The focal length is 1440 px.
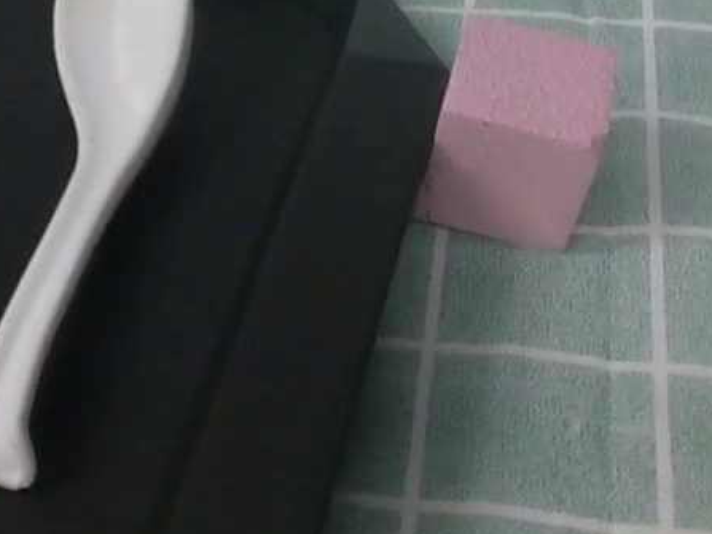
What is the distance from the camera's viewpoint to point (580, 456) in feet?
0.92

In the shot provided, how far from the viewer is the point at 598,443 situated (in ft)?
0.93

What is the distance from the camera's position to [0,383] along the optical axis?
0.917ft

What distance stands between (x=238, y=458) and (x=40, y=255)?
7.6 centimetres

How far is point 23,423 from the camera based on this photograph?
0.909 feet

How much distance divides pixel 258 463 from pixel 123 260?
8.3cm

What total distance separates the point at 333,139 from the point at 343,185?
0.01 meters

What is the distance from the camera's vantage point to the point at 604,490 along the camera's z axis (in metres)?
0.28

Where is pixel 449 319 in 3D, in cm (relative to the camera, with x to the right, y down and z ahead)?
(2.0, 1.1, 30.6)

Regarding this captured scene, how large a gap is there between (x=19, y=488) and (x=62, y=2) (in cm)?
12.8

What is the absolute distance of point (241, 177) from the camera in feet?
1.10

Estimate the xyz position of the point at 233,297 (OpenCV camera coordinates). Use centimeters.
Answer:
(-2.6, 0.6, 31.0)

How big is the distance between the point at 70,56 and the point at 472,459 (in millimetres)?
137

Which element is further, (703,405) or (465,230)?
(465,230)

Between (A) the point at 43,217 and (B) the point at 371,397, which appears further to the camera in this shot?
(A) the point at 43,217

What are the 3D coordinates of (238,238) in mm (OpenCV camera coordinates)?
(-26, -6, 322)

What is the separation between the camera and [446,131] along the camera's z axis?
0.30 metres

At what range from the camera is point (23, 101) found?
1.170ft

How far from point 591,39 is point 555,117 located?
0.282 feet

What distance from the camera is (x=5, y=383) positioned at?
279 mm
